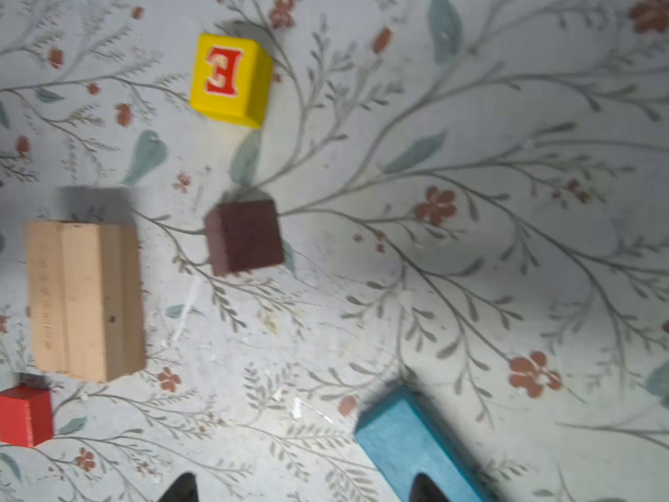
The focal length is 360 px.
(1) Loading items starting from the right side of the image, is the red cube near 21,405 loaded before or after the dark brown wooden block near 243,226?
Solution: after
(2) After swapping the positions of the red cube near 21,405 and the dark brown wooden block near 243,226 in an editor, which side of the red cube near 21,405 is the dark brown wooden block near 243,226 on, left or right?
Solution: left
